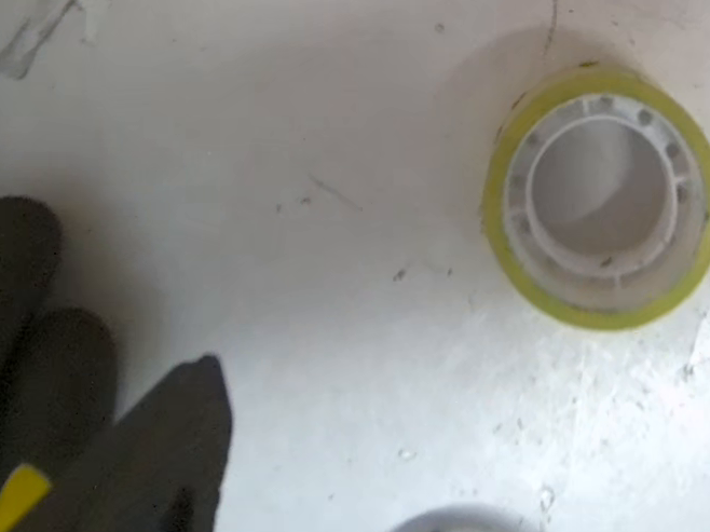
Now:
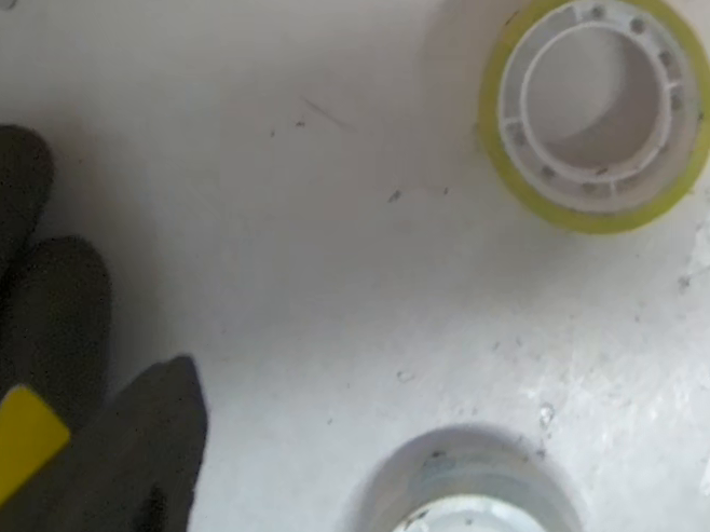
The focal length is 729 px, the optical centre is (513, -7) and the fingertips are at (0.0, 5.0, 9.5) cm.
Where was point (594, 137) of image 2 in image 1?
[598, 222]
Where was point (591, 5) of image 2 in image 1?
[599, 99]
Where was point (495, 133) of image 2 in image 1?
[500, 223]
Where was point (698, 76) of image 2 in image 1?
[705, 174]
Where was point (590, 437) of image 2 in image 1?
[590, 522]
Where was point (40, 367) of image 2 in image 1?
[46, 441]
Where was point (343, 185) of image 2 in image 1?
[348, 262]
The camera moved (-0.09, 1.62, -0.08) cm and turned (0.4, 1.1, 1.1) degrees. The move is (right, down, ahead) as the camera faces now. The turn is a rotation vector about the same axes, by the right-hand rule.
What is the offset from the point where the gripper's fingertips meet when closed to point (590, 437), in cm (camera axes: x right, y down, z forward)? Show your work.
Same point in image 1: (590, 522)
Lens distortion: small
With the camera's turn undone = (590, 522) rotated by (-0.4, -1.1, -1.1) degrees = (586, 527)
Shift in y = 527 − 437 = 90 px
Pixels from centre = 527 − (-7) = 534 px
Depth = (focal length × move down − pixels from centre × move ahead) ÷ shift = (729 × 1.62 − 534 × (-0.08)) ÷ 90 = (1180.98 − (-42.72)) ÷ 90 = 1223.7 ÷ 90 = 13.6 cm
Right of the camera ≈ 1.4 cm
Down from the camera ≈ 7.8 cm
From the fingertips = (right, down, depth) − fingertips = (1.4, 7.8, 13.6) − (0.0, 5.0, 9.5) = (1.4, 2.8, 4.1) cm
Is that point where the fingertips would close? no
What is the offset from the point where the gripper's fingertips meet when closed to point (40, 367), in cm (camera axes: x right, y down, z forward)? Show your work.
Same point in image 1: (46, 441)
Lens distortion: small
With the camera's turn undone = (46, 441) rotated by (-0.4, -1.1, -1.1) degrees = (33, 463)
Shift in y = 463 − 367 = 96 px
Pixels from centre = 463 − (-7) = 470 px
Depth = (focal length × move down − pixels from centre × move ahead) ÷ shift = (729 × 1.62 − 470 × (-0.08)) ÷ 96 = (1180.98 − (-37.6)) ÷ 96 = 1218.58 ÷ 96 = 12.7 cm
Right of the camera ≈ -8.2 cm
Down from the camera ≈ 6.1 cm
From the fingertips = (right, down, depth) − fingertips = (-8.2, 6.1, 12.7) − (0.0, 5.0, 9.5) = (-8.2, 1.1, 3.2) cm
Is that point where the fingertips would close? no
